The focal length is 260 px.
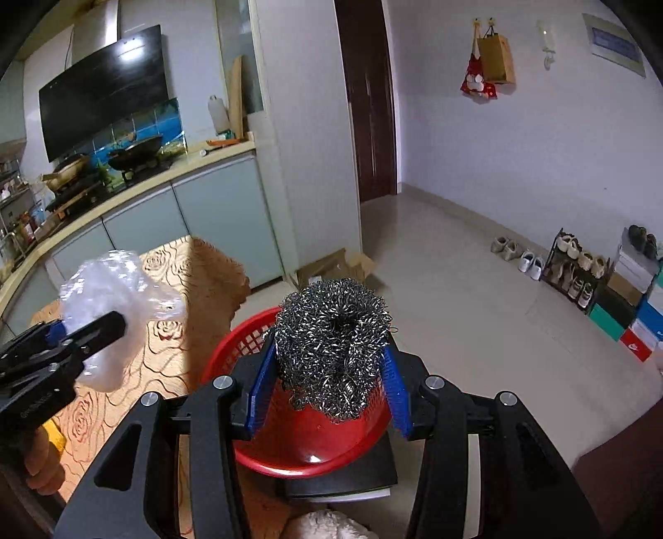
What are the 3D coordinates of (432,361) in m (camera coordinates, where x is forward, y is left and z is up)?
(0.929, -0.416, -0.358)

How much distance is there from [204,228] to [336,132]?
2.263ft

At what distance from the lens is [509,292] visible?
113.0 centimetres

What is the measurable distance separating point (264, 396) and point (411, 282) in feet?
4.296

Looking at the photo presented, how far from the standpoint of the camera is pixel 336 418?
0.103m

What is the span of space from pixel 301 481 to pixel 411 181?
232.5cm

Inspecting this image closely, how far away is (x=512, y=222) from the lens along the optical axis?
1417mm

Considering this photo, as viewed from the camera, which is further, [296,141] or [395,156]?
[395,156]

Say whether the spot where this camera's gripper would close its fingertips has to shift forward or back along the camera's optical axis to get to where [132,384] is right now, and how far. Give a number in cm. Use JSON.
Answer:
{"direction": "forward", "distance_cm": 9.2}

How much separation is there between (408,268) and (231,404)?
1.413 metres

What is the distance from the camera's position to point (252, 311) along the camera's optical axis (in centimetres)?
127.8

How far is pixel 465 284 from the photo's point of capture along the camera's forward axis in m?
1.239

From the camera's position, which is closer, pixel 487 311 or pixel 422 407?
pixel 422 407

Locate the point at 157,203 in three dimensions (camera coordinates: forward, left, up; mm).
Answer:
(859, 716, 288)

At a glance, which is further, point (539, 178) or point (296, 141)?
point (539, 178)

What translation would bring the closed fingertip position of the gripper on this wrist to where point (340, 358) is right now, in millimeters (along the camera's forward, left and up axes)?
(-28, -3, 1)

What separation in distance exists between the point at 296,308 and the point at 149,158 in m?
1.330

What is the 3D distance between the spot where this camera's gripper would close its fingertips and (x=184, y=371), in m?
0.213

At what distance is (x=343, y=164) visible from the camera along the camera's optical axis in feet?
3.046

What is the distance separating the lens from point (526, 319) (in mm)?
970

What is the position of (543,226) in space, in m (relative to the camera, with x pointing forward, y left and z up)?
(1.196, -1.381, 0.299)

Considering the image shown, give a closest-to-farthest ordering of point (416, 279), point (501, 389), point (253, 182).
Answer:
point (501, 389)
point (253, 182)
point (416, 279)

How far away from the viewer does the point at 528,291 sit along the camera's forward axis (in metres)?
1.105

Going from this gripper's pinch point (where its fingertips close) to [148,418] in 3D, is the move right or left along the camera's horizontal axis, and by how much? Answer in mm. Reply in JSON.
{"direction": "left", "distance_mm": 53}

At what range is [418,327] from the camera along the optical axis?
42.25 inches

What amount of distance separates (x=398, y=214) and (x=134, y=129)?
6.482ft

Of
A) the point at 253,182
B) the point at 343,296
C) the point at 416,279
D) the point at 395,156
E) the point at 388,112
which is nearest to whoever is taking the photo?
the point at 343,296
